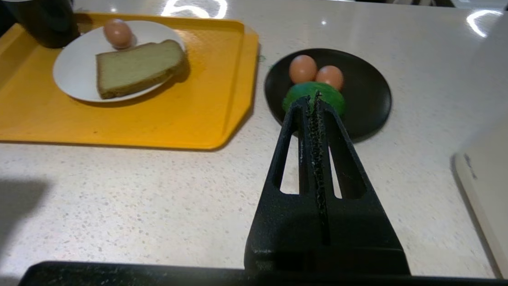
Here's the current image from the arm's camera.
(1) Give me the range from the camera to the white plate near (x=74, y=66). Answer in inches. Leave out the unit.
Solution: 18.5
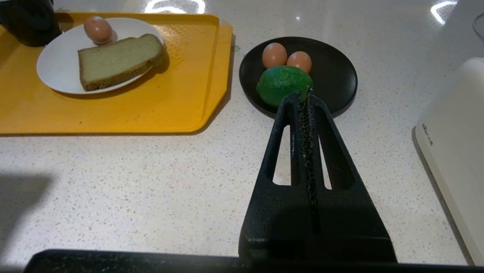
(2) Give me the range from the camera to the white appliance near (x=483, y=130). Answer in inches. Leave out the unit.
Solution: 11.5
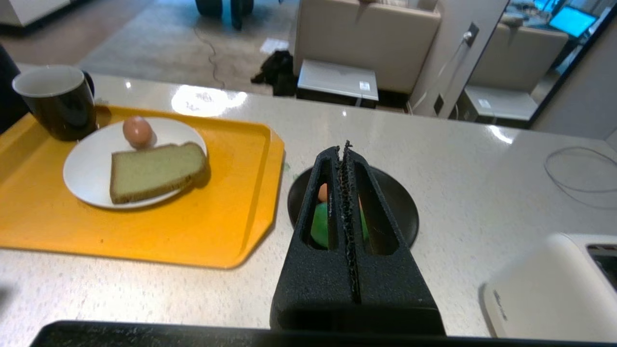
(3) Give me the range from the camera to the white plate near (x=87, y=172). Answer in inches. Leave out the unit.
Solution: 17.8
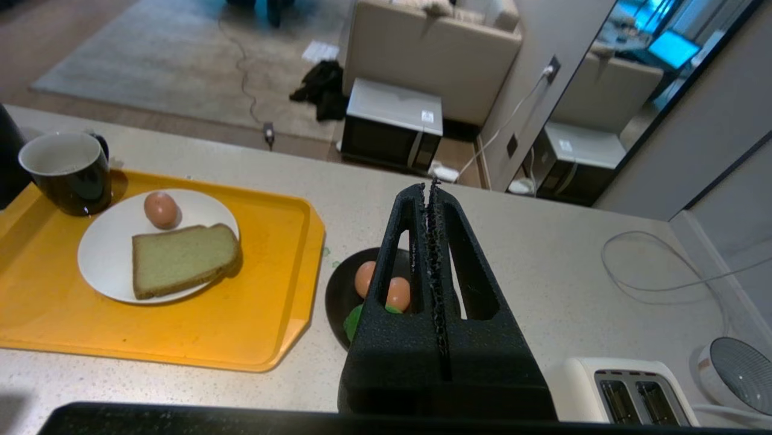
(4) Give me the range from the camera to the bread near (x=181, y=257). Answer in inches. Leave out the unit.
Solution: 20.9
